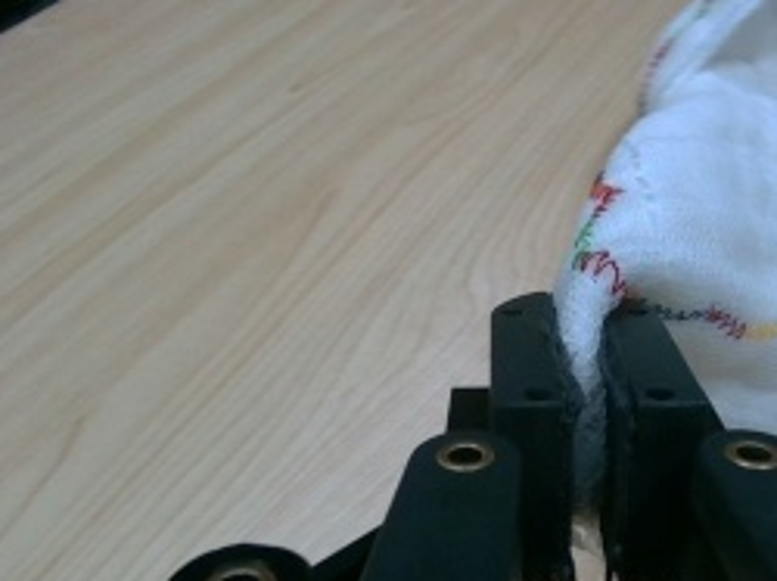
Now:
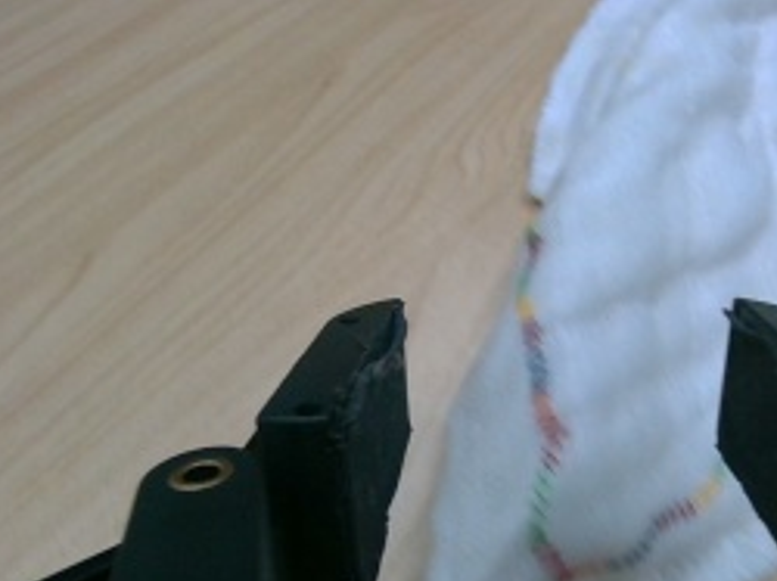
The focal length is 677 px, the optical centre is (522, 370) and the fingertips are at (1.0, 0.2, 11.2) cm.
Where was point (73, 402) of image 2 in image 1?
out of view
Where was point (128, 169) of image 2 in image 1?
[119, 318]
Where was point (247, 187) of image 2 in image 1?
[243, 333]
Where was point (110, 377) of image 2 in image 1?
[104, 569]
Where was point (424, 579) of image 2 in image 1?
out of view
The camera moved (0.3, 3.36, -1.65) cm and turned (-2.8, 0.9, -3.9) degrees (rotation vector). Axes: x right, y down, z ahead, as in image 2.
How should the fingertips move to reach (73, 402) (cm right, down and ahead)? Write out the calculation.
In image 1: out of view, so can't triangulate
Estimated depth ≈ 18.6 cm
Right of the camera ≈ -12.5 cm
Down from the camera ≈ 0.9 cm
From the fingertips = (right, down, depth) - fingertips = (-12.5, 0.9, 18.6) - (1.0, 0.2, 11.2) = (-13.5, 0.7, 7.4) cm
Is that point where the fingertips would close? no
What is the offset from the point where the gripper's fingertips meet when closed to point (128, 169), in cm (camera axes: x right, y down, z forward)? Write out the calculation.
In image 1: (119, 318)
Lens distortion: small
Corrected for the turn = (119, 318) rotated by (2.8, -0.9, 3.9) degrees = (108, 256)
Disparity in y = 256 - 169 = 87 px
Pixels from centre = 256 - 370 = -114 px
Depth = (focal length * move down - pixels from centre * move ahead) / disparity = (677 * 3.36 - (-114) * (-1.65)) / 87 = (2274.72 - 188.1) / 87 = 2086.62 / 87 = 24.0 cm
Right of the camera = (x - centre x) * depth / focal length = (128 - 522) * 24.0 / 677 = -14.0 cm
Down from the camera = (y - centre y) * depth / focal length = (169 - 370) * 24.0 / 677 = -7.1 cm
From the fingertips = (right, down, depth) - fingertips = (-14.0, -7.1, 24.0) - (1.0, 0.2, 11.2) = (-15.0, -7.3, 12.8) cm
Is that point where the fingertips would close? no
